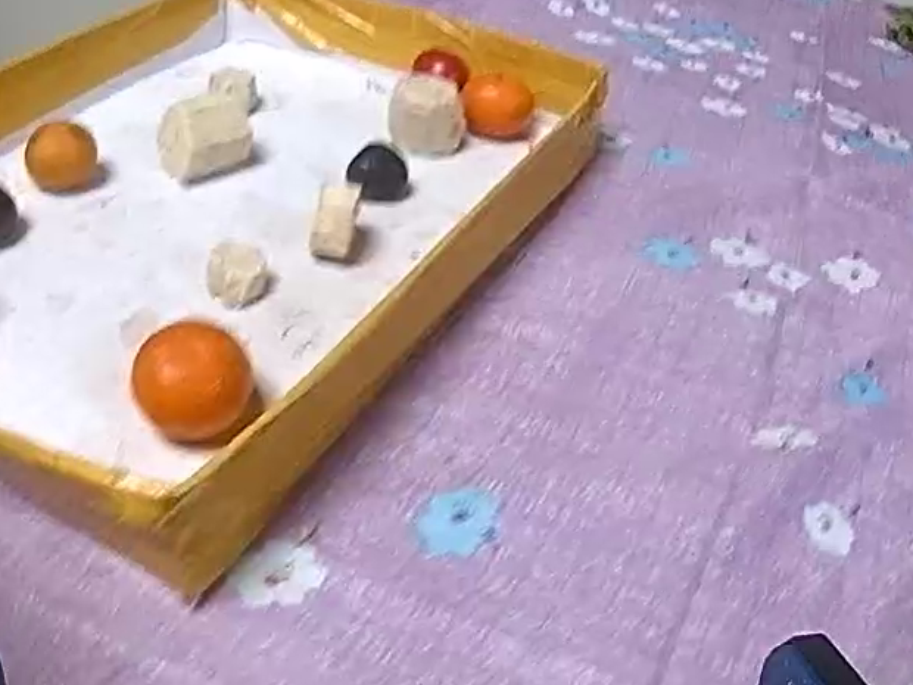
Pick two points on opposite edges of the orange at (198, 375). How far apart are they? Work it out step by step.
Actual size: about 3.3 cm
Edge pixels: (152, 422), (236, 339)
Size in the image = sqrt((236 - 152)^2 + (422 - 339)^2) = 118 px
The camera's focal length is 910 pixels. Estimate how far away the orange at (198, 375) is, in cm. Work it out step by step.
Distance = focal length * actual size / size in the image = 910 * 3.3 / 118 = 25.4 cm
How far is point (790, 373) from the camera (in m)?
0.30
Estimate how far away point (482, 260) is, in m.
0.31
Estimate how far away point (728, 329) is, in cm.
31.4
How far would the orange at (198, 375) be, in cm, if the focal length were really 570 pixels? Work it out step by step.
Distance = focal length * actual size / size in the image = 570 * 3.3 / 118 = 15.9 cm
